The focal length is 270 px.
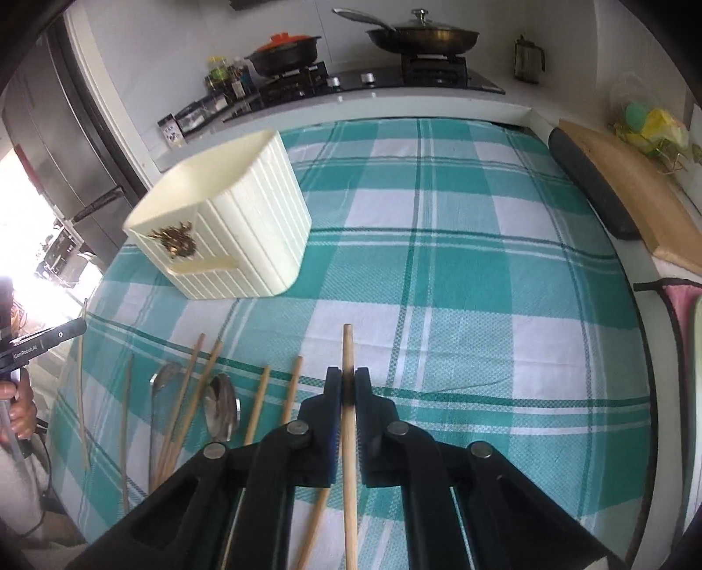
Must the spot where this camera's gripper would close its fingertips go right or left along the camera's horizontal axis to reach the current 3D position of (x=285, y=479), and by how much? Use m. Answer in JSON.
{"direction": "left", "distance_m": 0.017}

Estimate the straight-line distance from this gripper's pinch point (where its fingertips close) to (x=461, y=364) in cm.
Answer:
10.9

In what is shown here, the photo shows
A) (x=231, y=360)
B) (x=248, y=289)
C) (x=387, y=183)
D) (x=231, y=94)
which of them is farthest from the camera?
(x=231, y=94)

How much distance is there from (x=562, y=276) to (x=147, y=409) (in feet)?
1.518

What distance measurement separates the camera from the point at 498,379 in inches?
7.02

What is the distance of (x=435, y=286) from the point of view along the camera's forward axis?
23.5 centimetres

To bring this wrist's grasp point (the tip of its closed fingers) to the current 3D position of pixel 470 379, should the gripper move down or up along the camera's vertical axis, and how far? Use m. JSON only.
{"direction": "down", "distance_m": 0.022}

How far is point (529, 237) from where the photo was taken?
9.53 inches

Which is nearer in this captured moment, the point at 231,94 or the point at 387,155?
the point at 387,155

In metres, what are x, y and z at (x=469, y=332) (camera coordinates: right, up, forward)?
(0.102, -0.024, 0.206)

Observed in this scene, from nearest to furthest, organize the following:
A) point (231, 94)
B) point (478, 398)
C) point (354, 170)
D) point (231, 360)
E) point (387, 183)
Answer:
point (478, 398), point (231, 360), point (387, 183), point (354, 170), point (231, 94)

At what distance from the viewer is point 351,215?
12.29 inches

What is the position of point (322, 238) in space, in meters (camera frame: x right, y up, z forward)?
(-0.027, 0.074, 0.299)

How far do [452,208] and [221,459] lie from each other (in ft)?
1.042

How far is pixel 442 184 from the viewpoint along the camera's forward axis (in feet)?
1.035

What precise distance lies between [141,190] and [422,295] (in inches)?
36.02

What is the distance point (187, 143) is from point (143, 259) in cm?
44.9

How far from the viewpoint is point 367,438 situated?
0.268 feet

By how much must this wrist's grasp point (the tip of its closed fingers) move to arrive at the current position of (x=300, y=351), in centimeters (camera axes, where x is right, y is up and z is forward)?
(-4.0, -0.5, 9.8)

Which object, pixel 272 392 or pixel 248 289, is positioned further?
pixel 248 289

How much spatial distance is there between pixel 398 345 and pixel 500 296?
10.4 cm

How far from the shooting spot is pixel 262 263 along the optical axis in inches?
8.95

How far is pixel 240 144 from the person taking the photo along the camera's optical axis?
9.43 inches

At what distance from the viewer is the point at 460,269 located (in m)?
0.239

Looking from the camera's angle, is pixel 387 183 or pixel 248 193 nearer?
pixel 248 193

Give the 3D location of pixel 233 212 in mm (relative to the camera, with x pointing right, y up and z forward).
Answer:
(-83, 67, 178)

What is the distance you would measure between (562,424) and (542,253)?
17.4 centimetres
